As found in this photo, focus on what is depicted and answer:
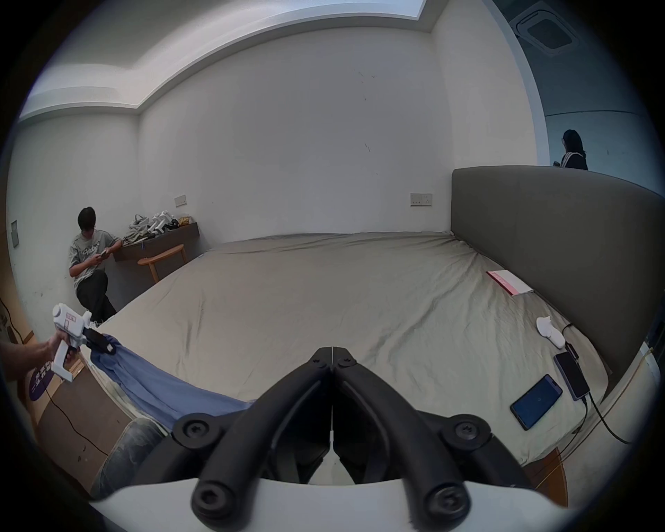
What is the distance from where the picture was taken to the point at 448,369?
0.351m

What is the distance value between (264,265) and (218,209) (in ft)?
3.113

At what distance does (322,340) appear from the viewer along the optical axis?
0.490 metres

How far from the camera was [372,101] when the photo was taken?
106.0 centimetres

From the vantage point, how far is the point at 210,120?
1169 millimetres

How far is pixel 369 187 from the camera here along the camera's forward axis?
132.8 cm

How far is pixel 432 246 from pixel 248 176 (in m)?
1.425

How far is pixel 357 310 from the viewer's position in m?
0.598

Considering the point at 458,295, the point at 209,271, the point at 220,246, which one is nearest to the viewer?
the point at 458,295

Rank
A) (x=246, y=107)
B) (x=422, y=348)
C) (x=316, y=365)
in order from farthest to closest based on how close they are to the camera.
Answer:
(x=246, y=107) > (x=422, y=348) > (x=316, y=365)

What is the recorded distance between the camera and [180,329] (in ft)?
1.744

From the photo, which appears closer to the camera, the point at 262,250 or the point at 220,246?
the point at 262,250

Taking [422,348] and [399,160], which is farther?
[399,160]

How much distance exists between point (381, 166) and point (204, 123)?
1.572 m

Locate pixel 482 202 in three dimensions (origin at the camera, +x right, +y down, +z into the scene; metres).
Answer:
(0.846, -0.362, 0.858)

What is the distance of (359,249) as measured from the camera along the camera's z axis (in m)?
1.118

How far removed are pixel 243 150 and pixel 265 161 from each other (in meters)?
0.230

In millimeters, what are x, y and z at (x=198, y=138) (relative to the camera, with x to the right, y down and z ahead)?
(-1195, -1142, 1235)

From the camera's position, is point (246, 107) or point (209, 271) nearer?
point (209, 271)

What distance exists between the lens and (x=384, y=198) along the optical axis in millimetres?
1346

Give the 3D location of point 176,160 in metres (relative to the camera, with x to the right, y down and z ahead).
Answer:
(-1.514, -1.030, 1.320)

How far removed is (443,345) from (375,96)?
1549mm

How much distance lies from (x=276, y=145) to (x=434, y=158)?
1174 mm
